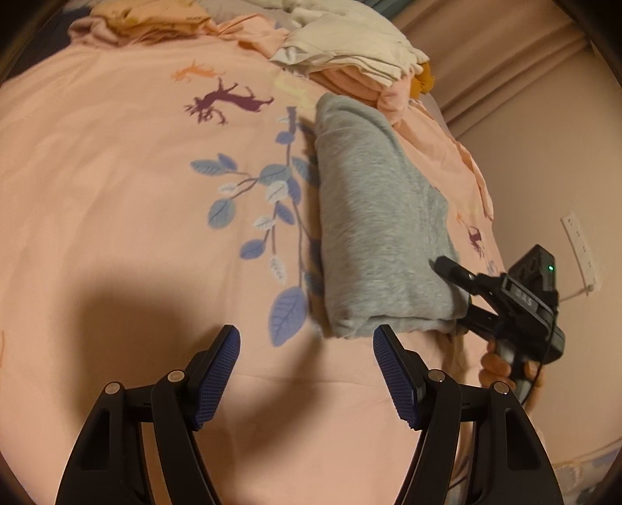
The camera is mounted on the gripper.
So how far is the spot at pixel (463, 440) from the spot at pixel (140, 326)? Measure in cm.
36.7 cm
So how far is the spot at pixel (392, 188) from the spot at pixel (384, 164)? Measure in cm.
2.8 cm
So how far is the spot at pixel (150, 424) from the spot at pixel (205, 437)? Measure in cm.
3.1 cm
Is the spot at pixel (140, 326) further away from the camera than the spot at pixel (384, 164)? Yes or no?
no
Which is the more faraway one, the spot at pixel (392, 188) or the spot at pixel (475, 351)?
the spot at pixel (475, 351)
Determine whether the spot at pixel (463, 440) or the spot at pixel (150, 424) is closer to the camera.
the spot at pixel (150, 424)
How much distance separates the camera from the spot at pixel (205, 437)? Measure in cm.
9.5 cm
